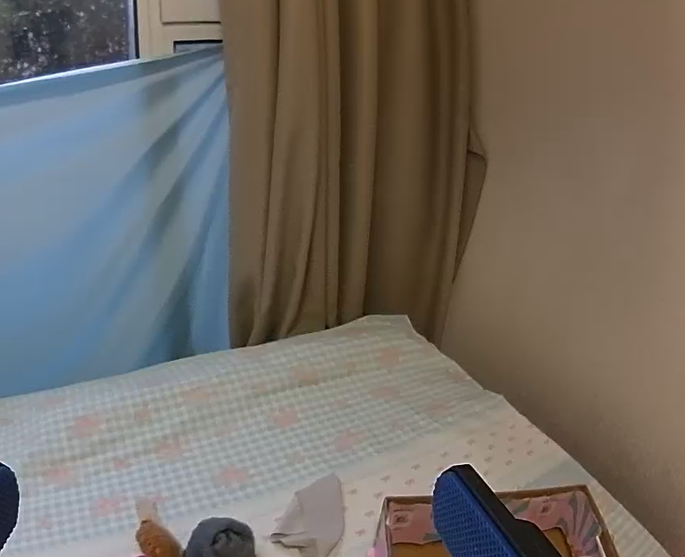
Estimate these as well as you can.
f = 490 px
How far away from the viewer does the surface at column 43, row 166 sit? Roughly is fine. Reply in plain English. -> The camera is separated from the surface at column 43, row 166 by 826 mm.
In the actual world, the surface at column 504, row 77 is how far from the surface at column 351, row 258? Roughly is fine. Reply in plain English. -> In the real scene, the surface at column 504, row 77 and the surface at column 351, row 258 are separated by 575 mm, point to point.
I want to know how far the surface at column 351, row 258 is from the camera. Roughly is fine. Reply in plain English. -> Measured from the camera, the surface at column 351, row 258 is 1130 mm away.
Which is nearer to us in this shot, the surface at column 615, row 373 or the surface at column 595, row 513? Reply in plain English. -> For the surface at column 615, row 373 versus the surface at column 595, row 513, closer to the camera is the surface at column 595, row 513.
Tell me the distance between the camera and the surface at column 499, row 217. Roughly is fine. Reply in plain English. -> Judging by eye, the surface at column 499, row 217 is 1127 mm from the camera.
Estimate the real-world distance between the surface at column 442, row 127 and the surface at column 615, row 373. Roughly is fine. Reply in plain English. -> The segment joining the surface at column 442, row 127 and the surface at column 615, row 373 has a length of 674 mm.
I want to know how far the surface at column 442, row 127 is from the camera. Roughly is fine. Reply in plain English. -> The surface at column 442, row 127 lies at roughly 1162 mm from the camera.
